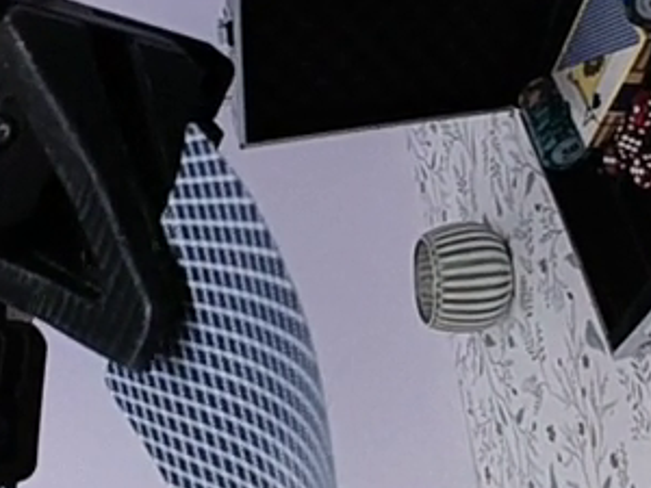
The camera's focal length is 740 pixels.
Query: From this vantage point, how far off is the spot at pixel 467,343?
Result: 80.2 cm
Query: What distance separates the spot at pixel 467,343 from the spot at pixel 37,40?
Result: 71.4 cm
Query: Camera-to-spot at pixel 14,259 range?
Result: 14.3 cm
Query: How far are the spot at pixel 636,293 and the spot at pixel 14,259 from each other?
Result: 35.4 cm
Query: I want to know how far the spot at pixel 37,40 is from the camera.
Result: 13.8 cm
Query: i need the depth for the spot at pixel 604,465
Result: 49.5 cm
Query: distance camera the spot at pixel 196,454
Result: 11.5 cm
